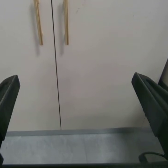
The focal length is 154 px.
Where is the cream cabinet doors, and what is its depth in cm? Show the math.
Pixel: (103, 70)
Edge pixels: (57, 64), (164, 64)
Apparent size = 164 - 57 = 107 px
Physical size ≈ 41.1 cm
Distance from the camera = focal length · physical size / apparent size = 154 · 41.1 / 107 = 59.2 cm
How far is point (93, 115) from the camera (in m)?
0.752
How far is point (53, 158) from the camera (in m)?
0.821
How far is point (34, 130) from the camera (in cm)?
87.5
